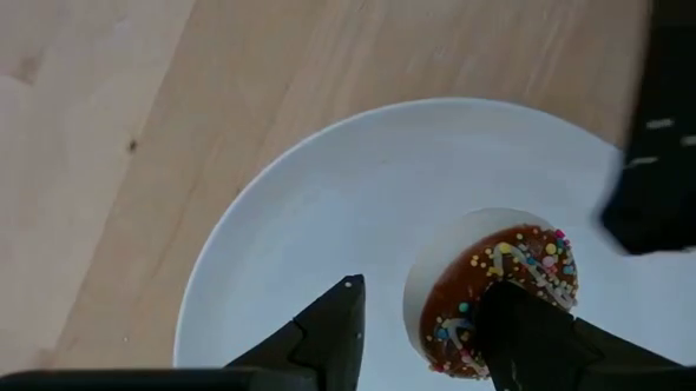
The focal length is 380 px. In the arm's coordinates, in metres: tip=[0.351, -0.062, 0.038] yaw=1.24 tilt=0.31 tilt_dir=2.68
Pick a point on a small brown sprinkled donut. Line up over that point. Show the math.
Small brown sprinkled donut: pixel (519, 252)
Spot straight below the gripper: (415, 282)
Offset right in the image ≈ 0.026 m
Offset up in the image ≈ 0.010 m
Image right, in the arm's axes = (cos(yaw), sin(yaw)) = (cos(1.24), sin(1.24)) = (0.325, 0.946)
Image up, in the arm's axes = (-sin(yaw), cos(yaw)) = (-0.946, 0.325)
Move = offset right × image right + offset up × image up = 0.026 × (0.325, 0.946) + 0.010 × (-0.946, 0.325) = (-0.001, 0.028) m
Goal = tip + move = (0.351, -0.062) + (-0.001, 0.028) = (0.350, -0.034) m
Length of the move = √((-0.001)² + 0.028²) = 0.028 m
Lined up already (within 0.02 m)? 0.028 ≥ 0.02, so no
